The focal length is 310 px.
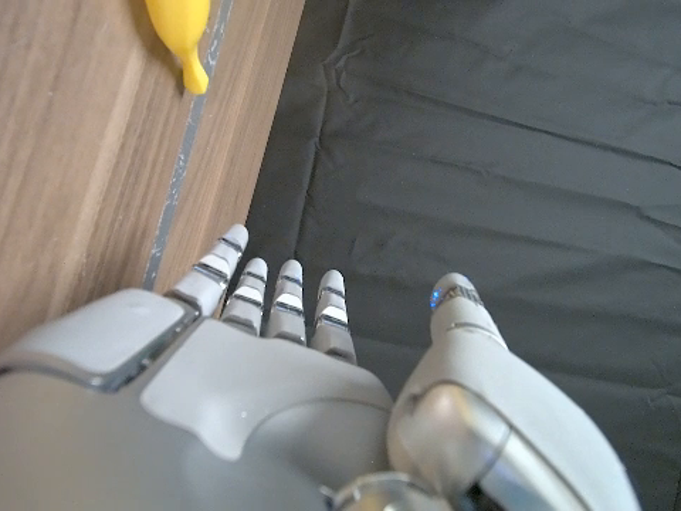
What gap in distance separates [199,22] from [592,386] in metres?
0.718

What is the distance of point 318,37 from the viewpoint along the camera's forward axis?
20.42 inches

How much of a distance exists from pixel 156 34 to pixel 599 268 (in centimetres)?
68.6

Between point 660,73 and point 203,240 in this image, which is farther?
point 660,73

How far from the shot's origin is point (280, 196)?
0.501 metres

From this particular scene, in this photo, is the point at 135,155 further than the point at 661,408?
No

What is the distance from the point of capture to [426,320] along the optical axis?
528 mm

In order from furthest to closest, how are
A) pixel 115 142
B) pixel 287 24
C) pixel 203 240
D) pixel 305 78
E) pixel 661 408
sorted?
pixel 661 408 → pixel 305 78 → pixel 287 24 → pixel 203 240 → pixel 115 142

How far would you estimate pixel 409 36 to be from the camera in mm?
540

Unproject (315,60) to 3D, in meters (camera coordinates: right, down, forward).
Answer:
(-0.042, -0.290, 0.517)

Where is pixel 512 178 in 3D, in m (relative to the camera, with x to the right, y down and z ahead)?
(0.285, -0.118, 0.556)

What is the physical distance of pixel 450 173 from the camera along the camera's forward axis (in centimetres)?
54.1

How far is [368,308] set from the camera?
51.5 centimetres

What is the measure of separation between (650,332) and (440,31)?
1.948ft

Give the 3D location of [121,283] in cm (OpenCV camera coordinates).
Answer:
(-13.9, 1.6, 18.8)

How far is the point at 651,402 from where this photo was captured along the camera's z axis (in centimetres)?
58.2

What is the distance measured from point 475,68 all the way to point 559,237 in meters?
0.297

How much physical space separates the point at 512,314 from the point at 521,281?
53 millimetres

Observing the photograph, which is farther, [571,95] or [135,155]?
[571,95]

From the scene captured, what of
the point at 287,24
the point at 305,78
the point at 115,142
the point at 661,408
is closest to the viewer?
the point at 115,142

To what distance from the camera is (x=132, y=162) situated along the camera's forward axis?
6.80 inches

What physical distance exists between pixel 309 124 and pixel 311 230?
158 mm

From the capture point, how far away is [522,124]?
561mm
